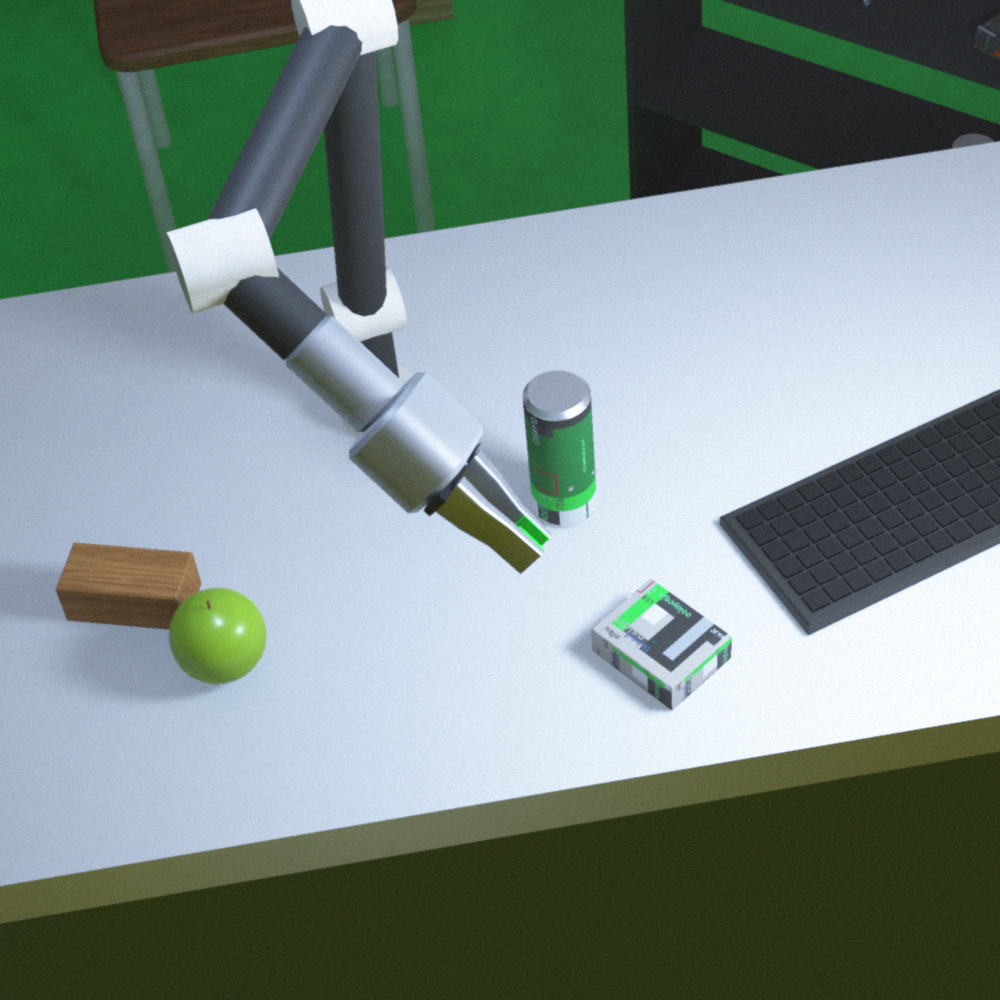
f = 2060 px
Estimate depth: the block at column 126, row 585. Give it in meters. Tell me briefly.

It's about 1.61 m away.

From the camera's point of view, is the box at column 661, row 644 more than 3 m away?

No

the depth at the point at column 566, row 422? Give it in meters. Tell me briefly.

Around 1.58 m.

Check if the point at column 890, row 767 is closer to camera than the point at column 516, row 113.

Yes

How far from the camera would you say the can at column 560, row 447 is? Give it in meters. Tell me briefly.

It's 1.60 m away.

